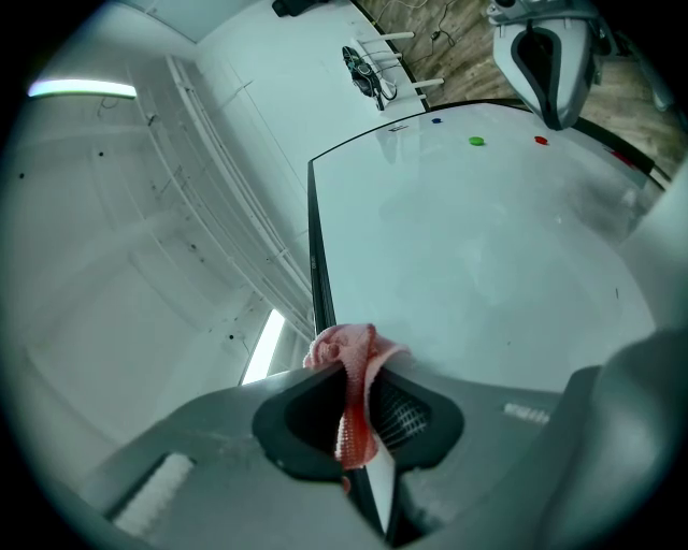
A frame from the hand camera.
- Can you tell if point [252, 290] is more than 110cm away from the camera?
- Yes.
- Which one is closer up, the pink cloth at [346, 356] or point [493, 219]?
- The pink cloth at [346, 356] is nearer.
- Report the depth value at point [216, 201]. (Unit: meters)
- I'd estimate 1.753m.
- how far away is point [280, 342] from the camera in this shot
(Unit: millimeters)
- Approximately 2390mm.
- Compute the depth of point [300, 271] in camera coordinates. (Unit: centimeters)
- Somewhere near 233.7cm.
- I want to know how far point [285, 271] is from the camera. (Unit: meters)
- The depth is 2.448m.
